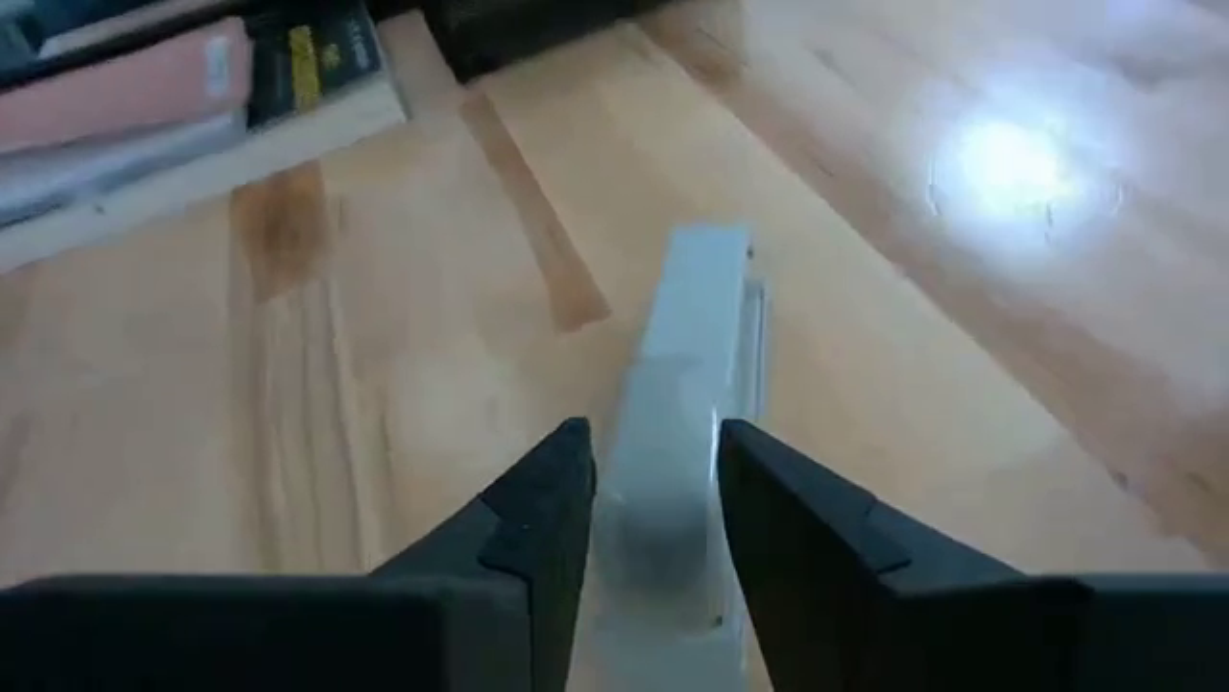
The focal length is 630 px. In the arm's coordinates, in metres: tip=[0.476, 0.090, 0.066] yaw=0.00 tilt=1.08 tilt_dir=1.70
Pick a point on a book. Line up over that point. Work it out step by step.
Book: pixel (181, 83)
Going straight down, the gripper lands at: (686, 497)
Gap right in the image ≈ -0.253 m
Gap up in the image ≈ 0.263 m
Image right, in the arm's axes = (cos(yaw), sin(yaw)) = (cos(0.00), sin(0.00)) = (1.000, 0.000)
Image up, in the arm's axes = (-sin(yaw), cos(yaw)) = (0.000, 1.000)
Move = gap right × image right + gap up × image up = -0.253 × (1.000, 0.000) + 0.263 × (0.000, 1.000) = (-0.253, 0.263) m
New position = tip + move = (0.476, 0.090) + (-0.253, 0.263) = (0.223, 0.353) m
Length of the move = √((-0.253)² + 0.263²) = 0.365 m
Lined up already (within 0.02 m)? 0.365 ≥ 0.02, so no
